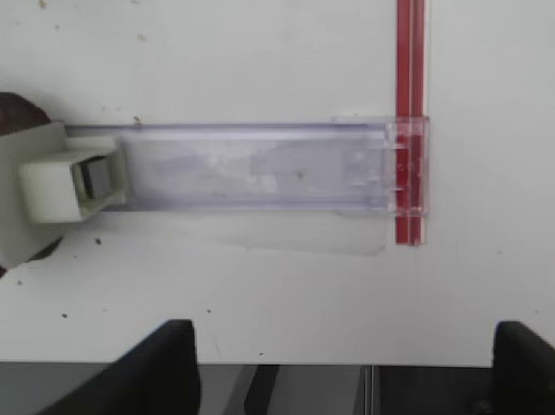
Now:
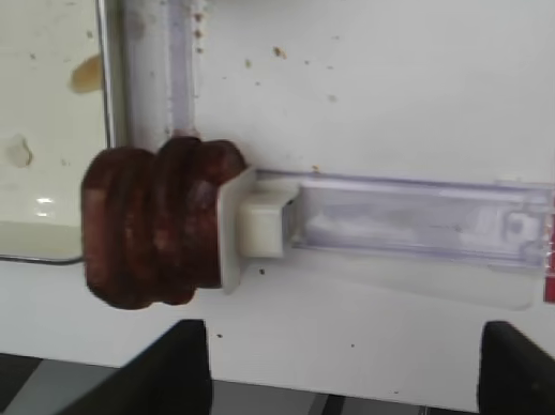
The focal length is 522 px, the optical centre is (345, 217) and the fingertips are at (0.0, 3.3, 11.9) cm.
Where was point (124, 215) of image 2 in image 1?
out of view
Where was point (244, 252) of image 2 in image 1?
[33, 220]
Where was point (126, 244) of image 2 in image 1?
out of view
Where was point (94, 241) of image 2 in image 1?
out of view
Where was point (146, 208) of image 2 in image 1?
out of view
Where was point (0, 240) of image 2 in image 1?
out of view
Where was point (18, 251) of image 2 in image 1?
out of view
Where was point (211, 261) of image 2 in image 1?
out of view
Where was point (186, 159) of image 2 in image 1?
out of view
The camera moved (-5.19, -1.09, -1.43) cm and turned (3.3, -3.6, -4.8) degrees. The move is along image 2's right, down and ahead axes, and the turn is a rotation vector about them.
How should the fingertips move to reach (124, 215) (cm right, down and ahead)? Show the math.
Match in image 1: out of view, so can't triangulate
Estimated depth ≈ 17.4 cm
Right of the camera = (x - centre x) × depth / focal length = (124 - 345) × 17.4 / 522 = -7.4 cm
Down from the camera = (y - centre y) × depth / focal length = (215 - 217) × 17.4 / 522 = -0.1 cm
Offset = (right, down, depth) - fingertips = (-7.4, -0.1, 17.4) - (0.0, 3.3, 11.9) = (-7.4, -3.4, 5.5) cm
Is that point where the fingertips would close? no
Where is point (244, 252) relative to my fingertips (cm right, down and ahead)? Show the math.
Match in image 1: (33, 220)
Lens distortion: small
Corrected for the turn = (33, 220) rotated by (-3.3, 3.6, 4.8) degrees = (75, 226)
Parallax in x = 75 - 244 = -169 px
Pixels from centre = 75 - 345 = -270 px
Depth = (focal length × move right - pixels from centre × move ahead) / parallax = (522 × (-5.19) - (-270) × (-1.43)) / (-169) = (-2709.18 - 386.1) / (-169) = -3095.28 / (-169) = 18.3 cm
Right of the camera = (x - centre x) × depth / focal length = (244 - 345) × 18.3 / 522 = -3.5 cm
Down from the camera = (y - centre y) × depth / focal length = (252 - 217) × 18.3 / 522 = 1.2 cm
Offset = (right, down, depth) - fingertips = (-3.5, 1.2, 18.3) - (0.0, 3.3, 11.9) = (-3.5, -2.1, 6.4) cm
Is that point where the fingertips would close? no
